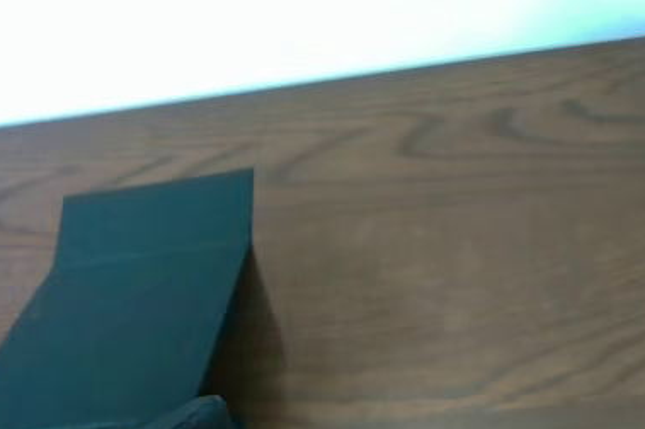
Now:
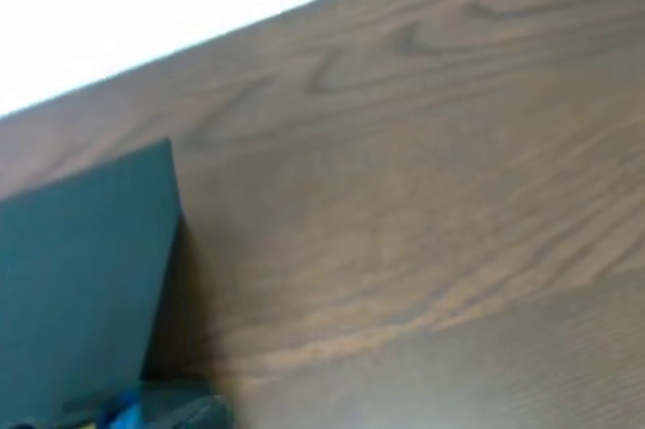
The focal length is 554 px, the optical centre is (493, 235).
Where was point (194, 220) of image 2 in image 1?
[262, 253]
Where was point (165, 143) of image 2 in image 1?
[249, 173]
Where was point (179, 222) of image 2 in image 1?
[248, 251]
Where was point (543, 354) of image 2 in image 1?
out of view
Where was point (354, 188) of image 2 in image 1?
[428, 254]
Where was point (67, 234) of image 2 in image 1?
[133, 241]
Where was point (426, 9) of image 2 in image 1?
[525, 97]
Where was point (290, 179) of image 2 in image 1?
[366, 232]
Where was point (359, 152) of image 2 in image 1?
[439, 220]
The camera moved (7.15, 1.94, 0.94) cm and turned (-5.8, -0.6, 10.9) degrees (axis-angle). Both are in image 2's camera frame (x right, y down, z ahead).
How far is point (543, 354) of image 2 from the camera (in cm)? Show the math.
Same point in image 1: out of view, so can't triangulate
Depth by eye ~ 44.6 cm
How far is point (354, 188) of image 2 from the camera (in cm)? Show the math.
Same point in image 1: (428, 254)
Lens distortion: small
Corrected for the turn = (428, 254) rotated by (5.8, 0.6, -10.9) degrees = (433, 210)
Disparity in x = 433 - 354 = 79 px
Pixels from centre = 433 - 493 = -60 px
Depth = (focal length * move right - pixels from centre * move ahead) / disparity = (554 * 7.15 - (-60) * 0.94) / 79 = (3961.1 - (-56.4)) / 79 = 4017.5 / 79 = 50.9 cm
